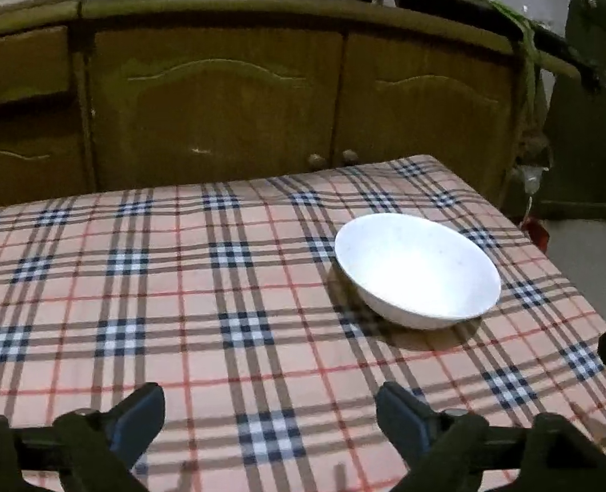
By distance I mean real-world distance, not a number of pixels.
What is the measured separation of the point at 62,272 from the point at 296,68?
0.443 metres

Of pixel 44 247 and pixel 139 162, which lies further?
pixel 139 162

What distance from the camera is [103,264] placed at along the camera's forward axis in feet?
1.251

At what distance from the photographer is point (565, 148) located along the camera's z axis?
4.846ft

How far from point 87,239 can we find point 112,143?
0.254 metres

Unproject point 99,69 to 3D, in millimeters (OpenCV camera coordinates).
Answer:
(-290, -267, 535)

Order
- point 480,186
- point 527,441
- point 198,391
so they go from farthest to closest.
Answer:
point 480,186
point 198,391
point 527,441

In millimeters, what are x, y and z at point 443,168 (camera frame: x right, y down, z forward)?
(229, -129, 663)

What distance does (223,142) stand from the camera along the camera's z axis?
64.4 centimetres

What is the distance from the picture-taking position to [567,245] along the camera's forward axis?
152.8 centimetres

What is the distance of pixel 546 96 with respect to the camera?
1.312 m

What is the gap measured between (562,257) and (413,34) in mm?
1232

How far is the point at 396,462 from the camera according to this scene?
249 millimetres

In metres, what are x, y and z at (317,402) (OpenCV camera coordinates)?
(0.011, 0.109, 0.287)

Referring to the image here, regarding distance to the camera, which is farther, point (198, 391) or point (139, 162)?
point (139, 162)

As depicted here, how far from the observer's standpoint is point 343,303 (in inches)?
15.05

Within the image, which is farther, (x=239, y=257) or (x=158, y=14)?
(x=158, y=14)

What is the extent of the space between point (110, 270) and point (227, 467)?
23.0 cm

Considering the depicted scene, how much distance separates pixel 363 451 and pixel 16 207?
49.1cm

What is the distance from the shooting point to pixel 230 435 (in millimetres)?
253

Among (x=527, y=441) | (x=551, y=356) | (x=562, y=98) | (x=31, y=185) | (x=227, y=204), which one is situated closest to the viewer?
(x=527, y=441)

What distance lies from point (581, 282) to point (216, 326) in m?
1.472

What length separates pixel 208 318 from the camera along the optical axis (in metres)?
0.341
